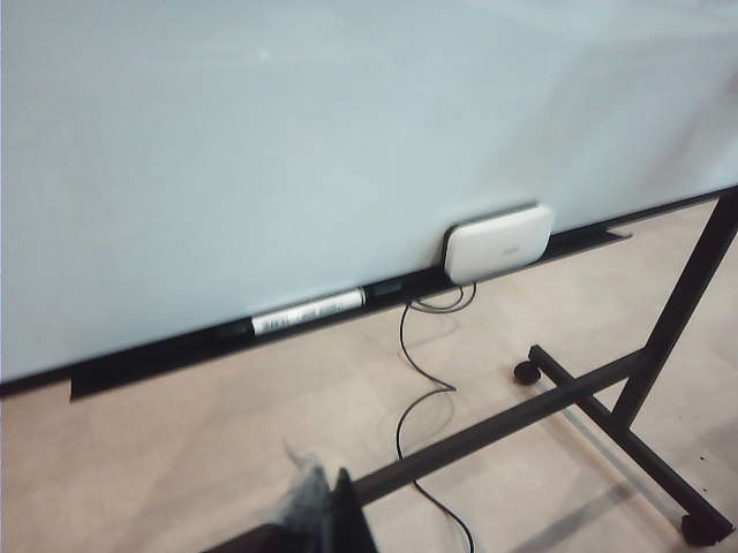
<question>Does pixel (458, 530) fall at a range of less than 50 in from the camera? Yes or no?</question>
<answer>Yes</answer>
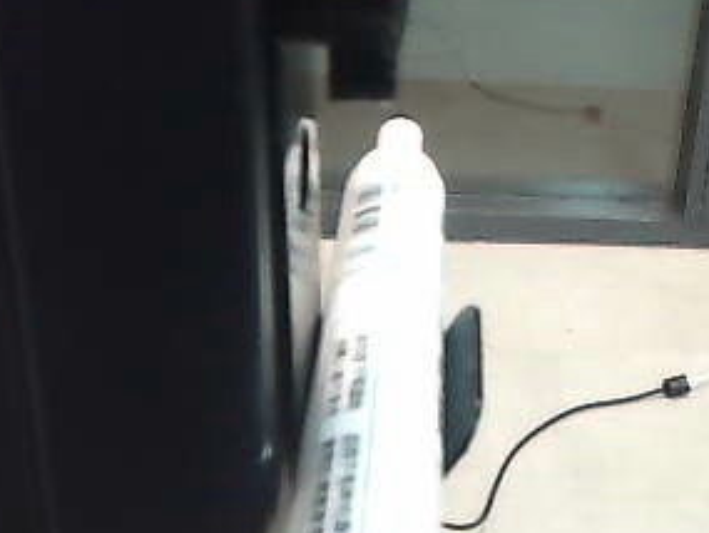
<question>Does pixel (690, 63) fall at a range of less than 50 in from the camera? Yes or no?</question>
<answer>No</answer>
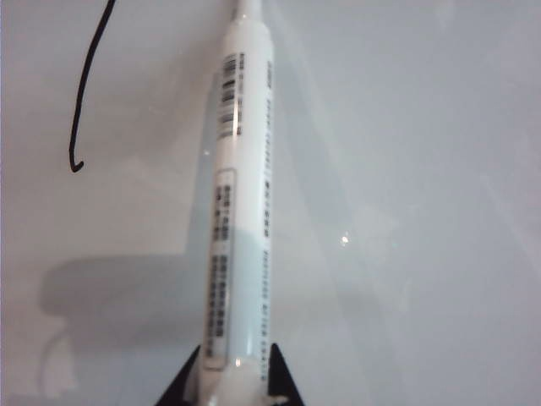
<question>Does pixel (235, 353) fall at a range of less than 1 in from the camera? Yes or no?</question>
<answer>No</answer>
